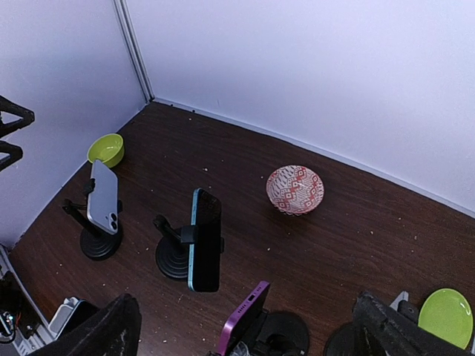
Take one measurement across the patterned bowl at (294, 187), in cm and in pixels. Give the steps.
Real size ~ 10.9 cm
Edge pixels: (276, 207), (313, 171)
Size in the image = sqrt((313 - 276)**2 + (207 - 171)**2) = 52 px
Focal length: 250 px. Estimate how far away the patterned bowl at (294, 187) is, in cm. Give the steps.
Depth = focal length * real size / size in the image = 250 * 10.9 / 52 = 52.4 cm
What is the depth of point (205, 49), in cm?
60.4
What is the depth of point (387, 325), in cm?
6.3
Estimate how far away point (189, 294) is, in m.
0.429
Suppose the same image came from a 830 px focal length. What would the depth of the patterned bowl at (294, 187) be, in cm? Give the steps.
Depth = focal length * real size / size in the image = 830 * 10.9 / 52 = 174.0 cm
